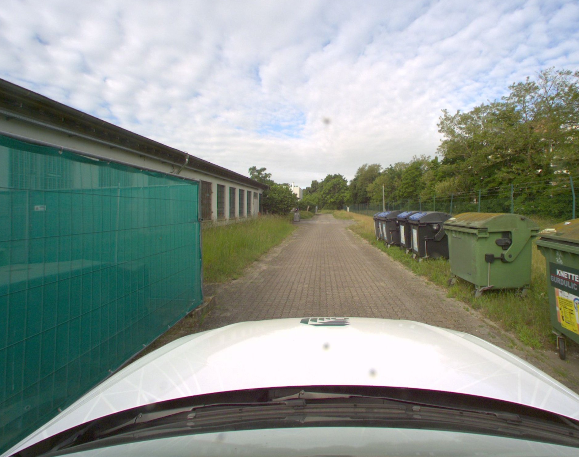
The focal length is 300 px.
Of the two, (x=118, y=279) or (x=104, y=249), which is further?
(x=118, y=279)

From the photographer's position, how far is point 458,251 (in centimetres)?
514

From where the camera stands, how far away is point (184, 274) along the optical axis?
13.7 ft

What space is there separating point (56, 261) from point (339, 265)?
262 inches

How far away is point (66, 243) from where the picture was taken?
2281 millimetres

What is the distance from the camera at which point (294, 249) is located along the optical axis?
39.2 feet

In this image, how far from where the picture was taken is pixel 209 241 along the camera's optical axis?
24.9 ft

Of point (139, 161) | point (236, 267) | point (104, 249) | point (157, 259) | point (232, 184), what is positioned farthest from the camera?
point (232, 184)

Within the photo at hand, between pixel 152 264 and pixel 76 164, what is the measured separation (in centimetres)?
136

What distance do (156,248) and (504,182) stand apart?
122 feet

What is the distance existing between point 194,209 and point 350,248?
8612 mm

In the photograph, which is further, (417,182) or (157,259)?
(417,182)

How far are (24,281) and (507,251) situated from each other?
559 centimetres

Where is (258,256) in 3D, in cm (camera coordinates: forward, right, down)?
(965, -90, 85)

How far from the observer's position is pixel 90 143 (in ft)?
29.9

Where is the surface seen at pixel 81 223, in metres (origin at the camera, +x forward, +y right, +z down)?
(2.41, -1.54, -0.05)

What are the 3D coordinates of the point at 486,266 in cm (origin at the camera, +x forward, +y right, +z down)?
(452, 318, 60)

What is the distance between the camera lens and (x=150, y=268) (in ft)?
11.1

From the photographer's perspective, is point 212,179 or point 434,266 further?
point 212,179

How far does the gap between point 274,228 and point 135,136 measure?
8.24 metres

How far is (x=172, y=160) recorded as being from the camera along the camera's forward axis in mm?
13702

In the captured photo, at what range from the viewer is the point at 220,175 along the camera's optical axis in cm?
1974

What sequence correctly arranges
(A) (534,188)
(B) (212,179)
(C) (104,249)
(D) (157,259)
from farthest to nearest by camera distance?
(A) (534,188)
(B) (212,179)
(D) (157,259)
(C) (104,249)
